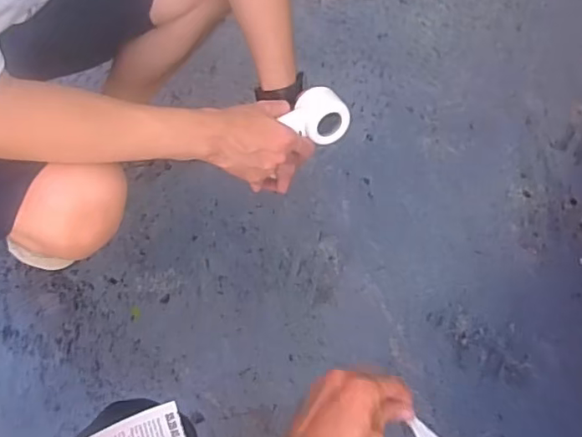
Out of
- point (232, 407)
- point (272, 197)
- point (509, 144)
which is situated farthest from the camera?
point (509, 144)

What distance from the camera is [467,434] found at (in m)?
0.878

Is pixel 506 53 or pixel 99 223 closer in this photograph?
pixel 99 223

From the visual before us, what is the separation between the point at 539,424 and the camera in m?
0.890

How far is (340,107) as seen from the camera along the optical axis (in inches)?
27.54

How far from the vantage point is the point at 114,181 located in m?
0.584

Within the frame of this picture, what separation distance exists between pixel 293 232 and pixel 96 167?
506 mm

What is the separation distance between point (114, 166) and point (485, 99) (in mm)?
915

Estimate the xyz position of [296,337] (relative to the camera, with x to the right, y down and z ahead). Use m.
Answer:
(0.008, 0.195, 0.924)

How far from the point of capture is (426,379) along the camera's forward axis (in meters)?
0.905

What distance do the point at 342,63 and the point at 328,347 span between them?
25.08 inches

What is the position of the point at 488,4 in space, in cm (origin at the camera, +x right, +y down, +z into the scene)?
(47.0, -51.1, 142.3)

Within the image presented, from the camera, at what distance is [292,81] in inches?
28.69

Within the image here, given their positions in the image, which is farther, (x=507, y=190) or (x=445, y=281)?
(x=507, y=190)

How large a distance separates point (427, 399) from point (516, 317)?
22.3 cm

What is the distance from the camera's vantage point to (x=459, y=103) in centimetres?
123.2

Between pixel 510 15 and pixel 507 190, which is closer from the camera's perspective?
pixel 507 190

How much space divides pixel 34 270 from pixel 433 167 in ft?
2.502

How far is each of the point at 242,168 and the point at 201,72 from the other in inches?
24.03

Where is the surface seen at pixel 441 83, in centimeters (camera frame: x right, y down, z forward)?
(32.1, -28.8, 126.0)

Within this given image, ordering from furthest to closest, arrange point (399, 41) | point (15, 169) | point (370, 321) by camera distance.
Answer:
1. point (399, 41)
2. point (370, 321)
3. point (15, 169)

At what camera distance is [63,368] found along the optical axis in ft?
2.847

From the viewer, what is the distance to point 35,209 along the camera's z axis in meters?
0.559
